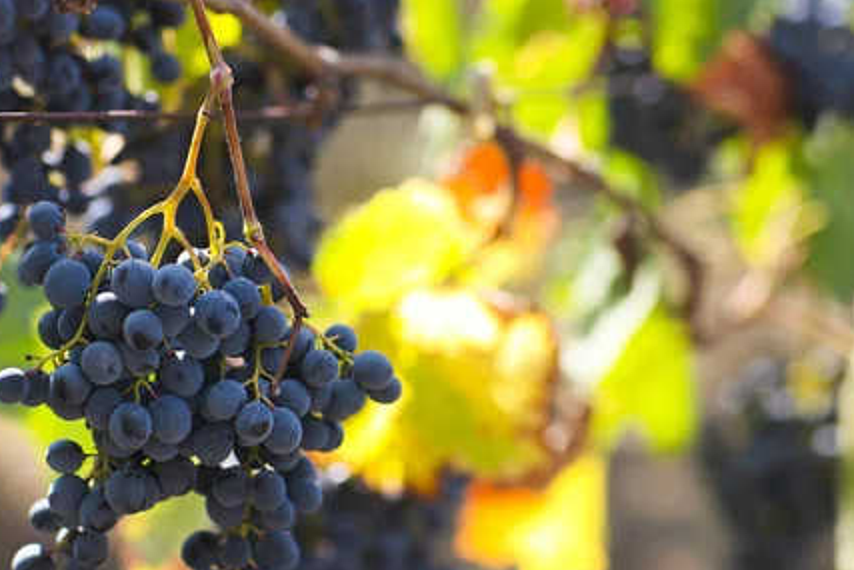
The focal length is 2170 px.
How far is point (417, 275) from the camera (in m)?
0.933
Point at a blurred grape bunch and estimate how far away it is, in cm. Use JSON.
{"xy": [769, 489], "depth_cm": 122.2}
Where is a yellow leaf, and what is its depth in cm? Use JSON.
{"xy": [457, 391], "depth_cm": 91.8}
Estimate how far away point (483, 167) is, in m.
1.008
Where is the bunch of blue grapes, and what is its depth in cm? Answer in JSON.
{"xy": [181, 411], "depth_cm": 66.0}
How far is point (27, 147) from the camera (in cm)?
74.8
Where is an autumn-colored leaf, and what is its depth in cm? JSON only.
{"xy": [543, 533], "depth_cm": 106.7}
